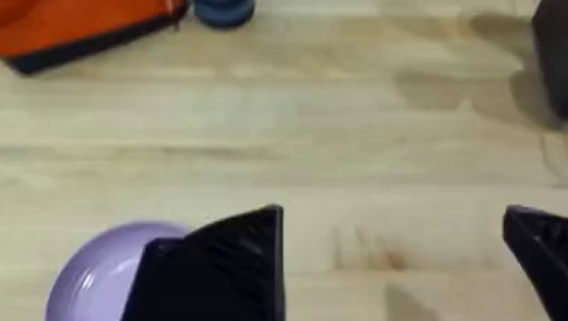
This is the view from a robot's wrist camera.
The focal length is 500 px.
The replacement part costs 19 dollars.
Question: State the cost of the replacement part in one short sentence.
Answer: The replacement part costs 19 dollars.

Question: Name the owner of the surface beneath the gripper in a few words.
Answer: Can't tell from the photo.

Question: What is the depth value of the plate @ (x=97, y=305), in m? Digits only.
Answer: 0.486

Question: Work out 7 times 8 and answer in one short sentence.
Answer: Seven times eight is 56.

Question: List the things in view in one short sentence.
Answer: A light purple plate, an orange and black object, a round dark blue object, a dark object at the right edge and black gripper fingers are seen over a wooden table.

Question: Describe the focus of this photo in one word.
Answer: Blurry

